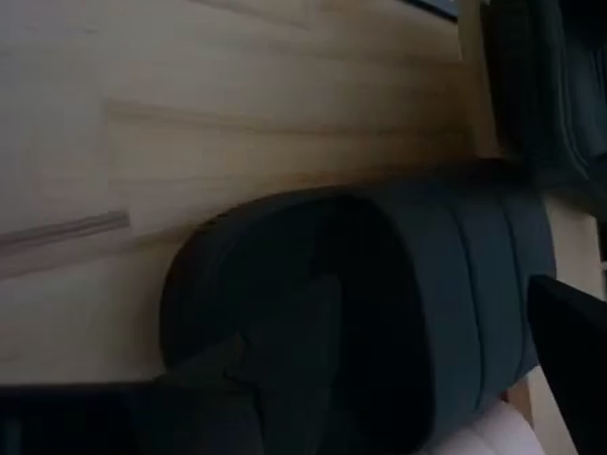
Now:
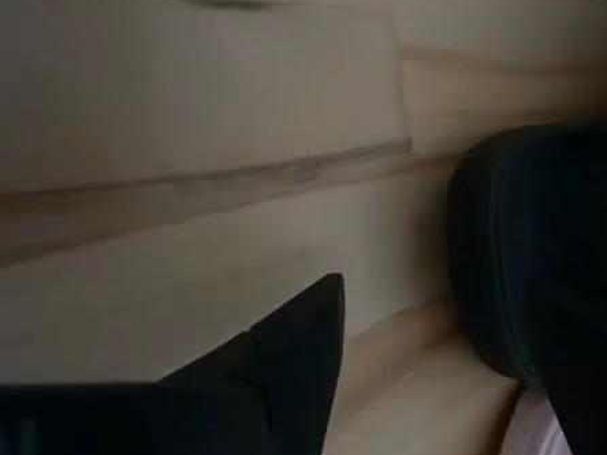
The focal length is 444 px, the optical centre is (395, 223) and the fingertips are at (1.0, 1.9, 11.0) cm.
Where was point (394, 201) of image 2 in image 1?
[105, 285]
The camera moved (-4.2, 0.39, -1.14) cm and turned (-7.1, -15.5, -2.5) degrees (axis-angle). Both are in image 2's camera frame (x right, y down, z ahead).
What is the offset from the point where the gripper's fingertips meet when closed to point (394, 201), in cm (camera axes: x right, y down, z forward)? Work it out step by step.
Same point in image 1: (105, 285)
Lens distortion: small
Corrected for the turn = (105, 285) rotated by (7.1, 15.5, 2.5) degrees = (254, 217)
Disparity in x = 254 - 394 = -140 px
Pixels from centre = 254 - 395 = -141 px
Depth = (focal length × move right - pixels from centre × move ahead) / disparity = (444 × (-4.2) - (-141) × (-1.14)) / (-140) = (-1864.8 - 160.74) / (-140) = -2025.54 / (-140) = 14.5 cm
Right of the camera = (x - centre x) × depth / focal length = (394 - 395) × 14.5 / 444 = 0.0 cm
Down from the camera = (y - centre y) × depth / focal length = (201 - 223) × 14.5 / 444 = -0.7 cm
Offset = (right, down, depth) - fingertips = (0.0, -0.7, 14.5) - (1.0, 1.9, 11.0) = (-1.0, -2.6, 3.5) cm
Between the fingers? no
